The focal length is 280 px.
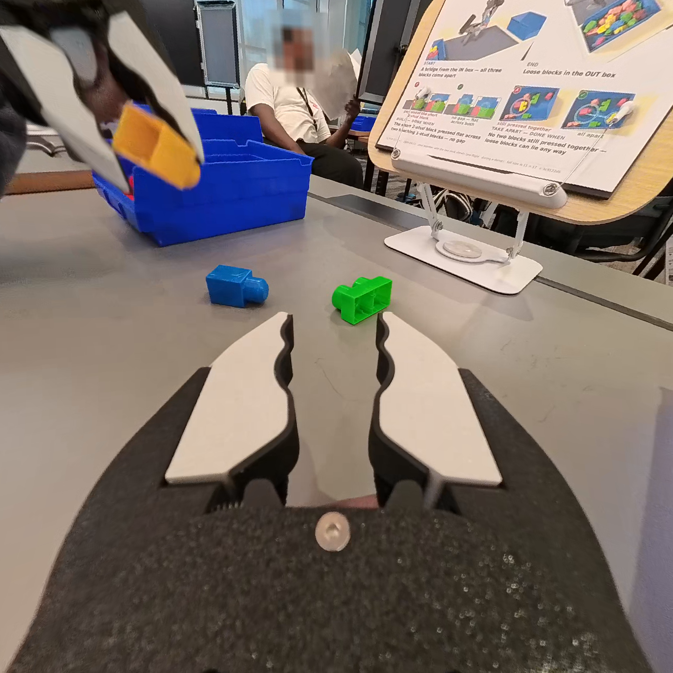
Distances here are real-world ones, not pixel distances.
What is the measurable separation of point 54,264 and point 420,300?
0.445m

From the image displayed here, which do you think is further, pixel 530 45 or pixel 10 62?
pixel 530 45

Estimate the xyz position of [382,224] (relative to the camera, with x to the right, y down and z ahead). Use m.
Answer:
(0.093, -0.226, 0.570)

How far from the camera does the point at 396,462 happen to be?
0.225ft

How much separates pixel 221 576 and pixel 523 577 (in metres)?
0.047

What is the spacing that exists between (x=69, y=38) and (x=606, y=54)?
0.458 m

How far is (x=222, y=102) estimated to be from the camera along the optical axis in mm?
4249

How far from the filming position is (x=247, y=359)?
9.5cm

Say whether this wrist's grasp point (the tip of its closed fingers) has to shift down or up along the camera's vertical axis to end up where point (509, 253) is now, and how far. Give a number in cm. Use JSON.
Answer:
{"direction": "up", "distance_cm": 12.1}

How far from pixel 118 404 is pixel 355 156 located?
4033mm

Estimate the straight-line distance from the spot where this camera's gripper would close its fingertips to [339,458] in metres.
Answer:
0.100

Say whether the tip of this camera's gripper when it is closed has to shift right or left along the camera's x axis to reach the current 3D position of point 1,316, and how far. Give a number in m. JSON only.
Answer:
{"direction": "left", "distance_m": 0.310}

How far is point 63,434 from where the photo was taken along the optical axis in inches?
7.18

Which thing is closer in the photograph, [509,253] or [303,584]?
[303,584]

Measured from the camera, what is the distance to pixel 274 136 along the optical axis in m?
1.421

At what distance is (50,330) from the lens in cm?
25.4

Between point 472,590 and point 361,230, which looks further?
point 361,230

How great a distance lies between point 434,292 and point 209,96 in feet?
17.900

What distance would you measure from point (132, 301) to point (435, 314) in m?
0.333

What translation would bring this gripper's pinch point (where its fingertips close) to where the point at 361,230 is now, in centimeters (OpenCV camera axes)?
(4.7, -19.0, 38.7)

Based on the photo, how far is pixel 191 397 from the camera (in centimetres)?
8.1

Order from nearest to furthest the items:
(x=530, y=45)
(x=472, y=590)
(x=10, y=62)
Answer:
(x=472, y=590) → (x=10, y=62) → (x=530, y=45)

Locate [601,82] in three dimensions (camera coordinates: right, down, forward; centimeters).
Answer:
(25.9, -24.8, 27.5)

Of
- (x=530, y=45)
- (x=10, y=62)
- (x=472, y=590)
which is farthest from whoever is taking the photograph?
(x=530, y=45)

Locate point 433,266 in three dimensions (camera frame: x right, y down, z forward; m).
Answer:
(0.147, -0.106, 0.431)

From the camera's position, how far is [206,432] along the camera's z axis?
0.233 ft

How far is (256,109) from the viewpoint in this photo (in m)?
1.428
